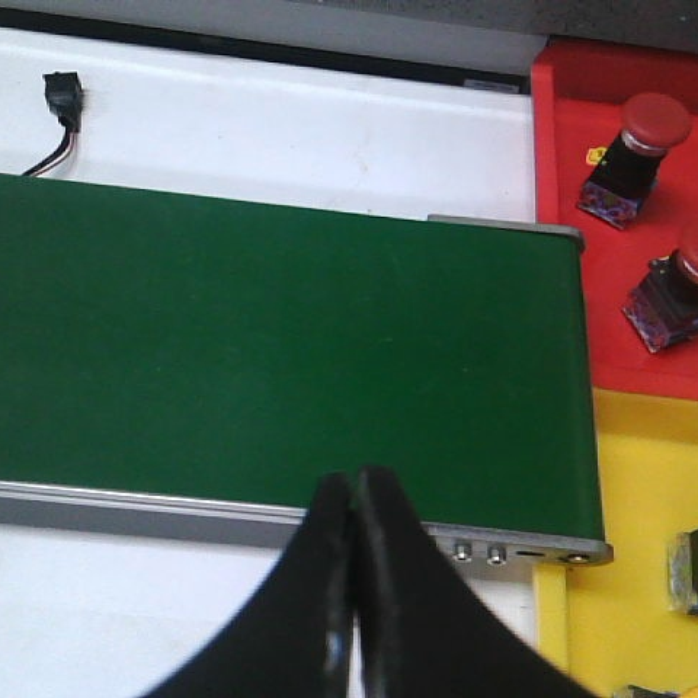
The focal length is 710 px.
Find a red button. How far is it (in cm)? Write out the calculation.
Location: (656, 119)
Opposite edges: (623, 121), (690, 121)
Apparent size = 690 - 623 = 67 px
Physical size ≈ 3.5 cm
Depth = focal length * physical size / apparent size = 710 * 3.5 / 67 = 37.1 cm
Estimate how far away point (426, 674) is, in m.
0.063
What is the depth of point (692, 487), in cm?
36.6
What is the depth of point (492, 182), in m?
0.461
